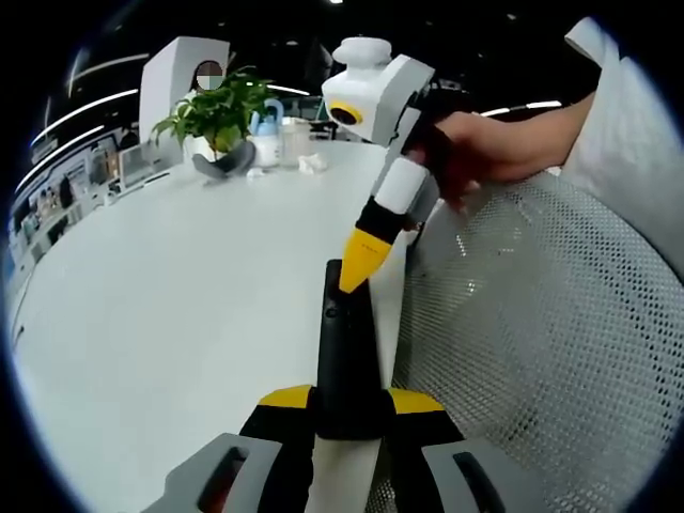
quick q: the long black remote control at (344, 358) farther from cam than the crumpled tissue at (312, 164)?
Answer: nope
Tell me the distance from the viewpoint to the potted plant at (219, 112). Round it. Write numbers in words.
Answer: fifteen inches
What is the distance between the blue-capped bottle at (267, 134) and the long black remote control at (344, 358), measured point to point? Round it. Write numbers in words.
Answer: twenty-four inches
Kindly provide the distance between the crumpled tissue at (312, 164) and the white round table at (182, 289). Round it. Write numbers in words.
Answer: seventeen inches
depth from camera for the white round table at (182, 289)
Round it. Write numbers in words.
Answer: seven inches
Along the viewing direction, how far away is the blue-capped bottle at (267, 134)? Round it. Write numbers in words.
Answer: nineteen inches
